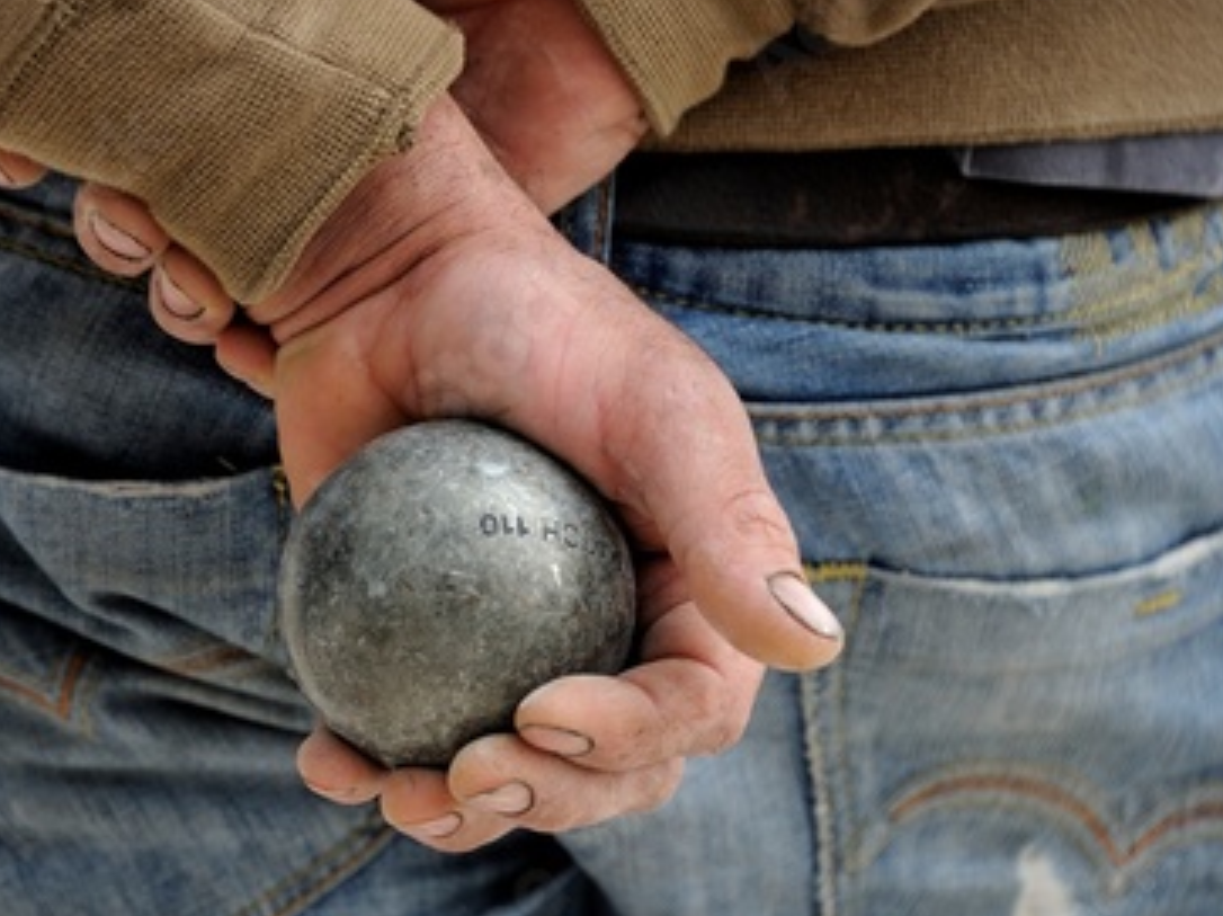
Q1. Compute the depth of the metal boule ball near (451,589) in camera coordinates. Answer in inches. Round it.
A1. 27

Q2. For my lab report, what is the width of the metal boule ball near (451,589)? Answer in inches. Round it.
A2. 3

